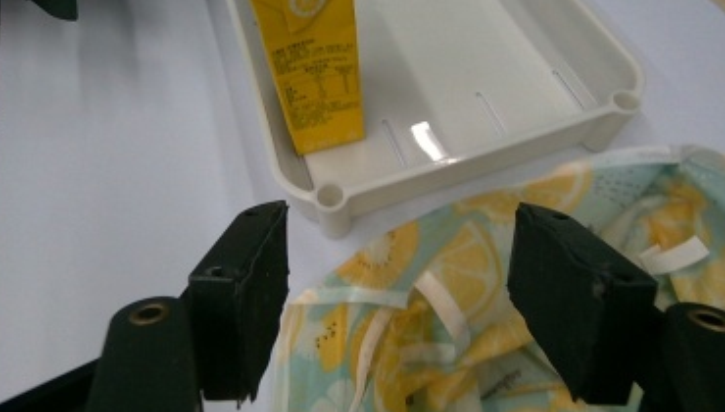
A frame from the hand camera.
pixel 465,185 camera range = 23.4 cm.
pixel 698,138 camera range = 25.4 cm.
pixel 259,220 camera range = 8.9 cm.
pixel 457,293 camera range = 14.5 cm.
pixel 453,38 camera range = 28.5 cm.
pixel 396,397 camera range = 13.9 cm.
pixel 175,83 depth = 28.1 cm.
